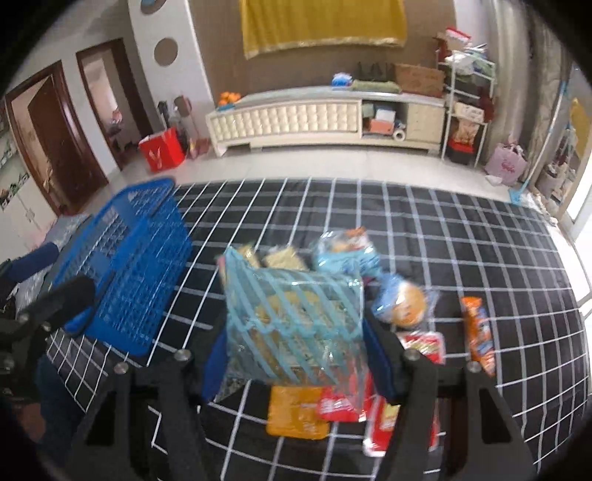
The orange pouch near 296,414 has a depth from the camera of 18.5 centimetres.
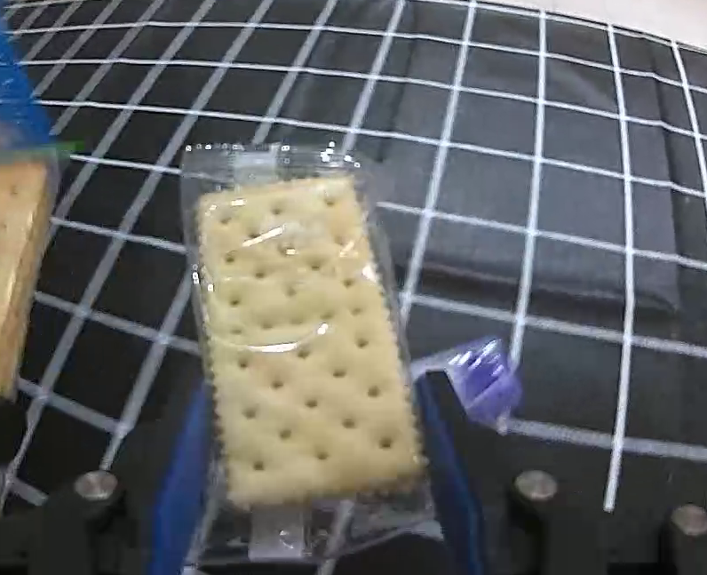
Point 181,331 has a depth from the camera of 23.8 centimetres.
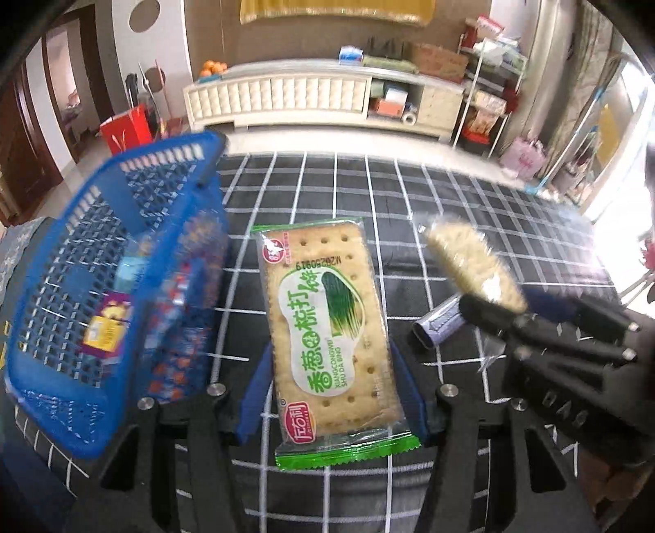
The cloth near 450,197 has a depth from the camera of 34.4 centimetres.
